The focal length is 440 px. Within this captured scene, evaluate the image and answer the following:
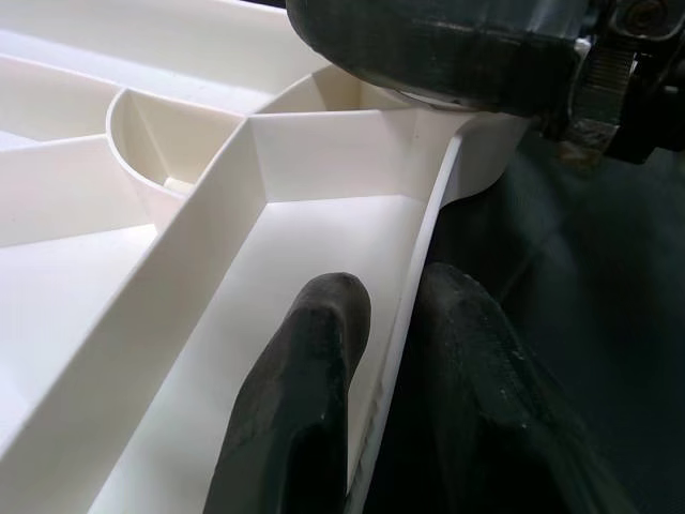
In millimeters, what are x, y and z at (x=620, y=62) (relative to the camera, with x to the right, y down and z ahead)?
(49, -35, 78)

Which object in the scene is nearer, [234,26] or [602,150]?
[602,150]

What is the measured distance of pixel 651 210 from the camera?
6.05 inches

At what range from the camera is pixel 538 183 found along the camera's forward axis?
0.157 metres

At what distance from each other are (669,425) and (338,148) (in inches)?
4.66

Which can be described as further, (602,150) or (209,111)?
(209,111)

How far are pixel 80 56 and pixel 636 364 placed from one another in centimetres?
23.7

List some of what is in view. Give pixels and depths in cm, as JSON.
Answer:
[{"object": "rim wall", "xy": [411, 277], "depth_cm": 8.1}]

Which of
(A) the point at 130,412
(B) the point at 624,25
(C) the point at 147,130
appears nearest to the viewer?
(B) the point at 624,25

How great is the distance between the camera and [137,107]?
0.128m

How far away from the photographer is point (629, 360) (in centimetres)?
12.2

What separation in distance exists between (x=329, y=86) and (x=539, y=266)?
0.090 meters

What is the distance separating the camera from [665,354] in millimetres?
124

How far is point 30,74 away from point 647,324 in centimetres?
20.3

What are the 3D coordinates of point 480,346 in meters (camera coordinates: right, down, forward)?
(0.019, 0.013, 0.064)

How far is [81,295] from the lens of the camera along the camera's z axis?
0.132 meters

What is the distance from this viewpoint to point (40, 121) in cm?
15.3

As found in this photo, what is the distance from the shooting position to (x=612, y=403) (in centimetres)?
11.4
